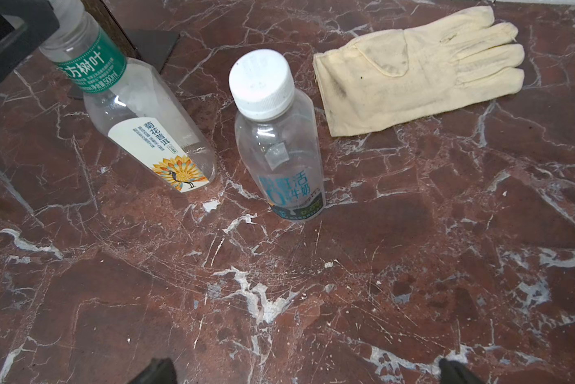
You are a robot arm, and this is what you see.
(1) How broad is the white cap near (260, 81) (inches)? Format: JSON
Solution: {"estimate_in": 1.5}
(2) Of the rounder blue-label bottle near (280, 145) and the white cap near (260, 81), which one is farther from the camera? Format: JSON
Solution: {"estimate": "rounder blue-label bottle"}
(3) Work out how far the rounder blue-label bottle near (280, 145) is from the white cap near (260, 81). (Unit: inches) Format: JSON
Solution: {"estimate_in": 1.6}
